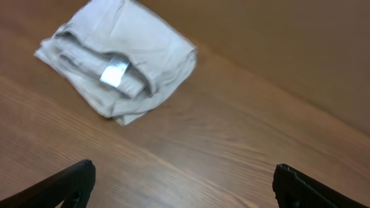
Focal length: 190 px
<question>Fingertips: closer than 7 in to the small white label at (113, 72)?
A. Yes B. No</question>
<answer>B</answer>
